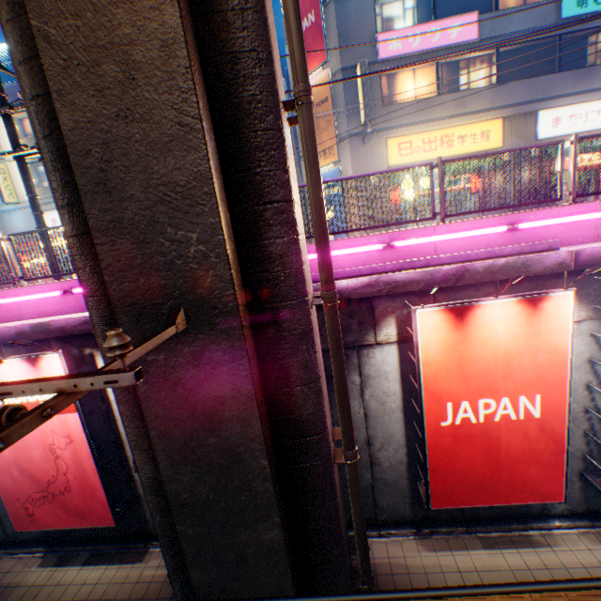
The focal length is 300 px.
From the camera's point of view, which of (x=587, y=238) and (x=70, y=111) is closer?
(x=70, y=111)

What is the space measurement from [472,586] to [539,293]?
520 centimetres

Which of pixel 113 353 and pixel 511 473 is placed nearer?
pixel 113 353

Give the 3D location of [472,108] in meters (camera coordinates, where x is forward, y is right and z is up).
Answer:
(14.64, 8.40, 9.36)

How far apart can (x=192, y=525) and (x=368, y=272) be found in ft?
16.2

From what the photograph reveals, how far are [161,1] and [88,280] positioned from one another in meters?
3.19

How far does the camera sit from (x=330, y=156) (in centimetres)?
1620

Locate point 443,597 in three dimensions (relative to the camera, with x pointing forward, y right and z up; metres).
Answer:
(5.87, 2.80, -5.81)

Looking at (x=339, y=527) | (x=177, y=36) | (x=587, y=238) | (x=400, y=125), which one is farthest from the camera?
(x=400, y=125)

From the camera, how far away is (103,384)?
1884mm

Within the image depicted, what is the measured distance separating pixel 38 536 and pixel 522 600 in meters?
11.6

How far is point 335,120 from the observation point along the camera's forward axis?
15.6 meters

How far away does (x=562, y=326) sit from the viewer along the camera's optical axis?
5270mm

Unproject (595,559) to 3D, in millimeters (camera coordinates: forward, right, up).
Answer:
(6121, 6016, -5270)

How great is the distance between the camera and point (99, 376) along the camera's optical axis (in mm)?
1875

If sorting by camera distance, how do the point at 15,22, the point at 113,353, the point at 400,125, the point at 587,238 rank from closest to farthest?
1. the point at 113,353
2. the point at 15,22
3. the point at 587,238
4. the point at 400,125

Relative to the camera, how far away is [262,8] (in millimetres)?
3264

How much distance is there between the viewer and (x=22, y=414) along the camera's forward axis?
1783 millimetres

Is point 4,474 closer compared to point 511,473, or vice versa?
point 511,473

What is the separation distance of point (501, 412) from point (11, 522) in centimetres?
1255

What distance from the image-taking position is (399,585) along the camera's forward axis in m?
6.19

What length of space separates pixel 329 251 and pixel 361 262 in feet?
7.83

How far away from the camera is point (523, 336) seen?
5.36m
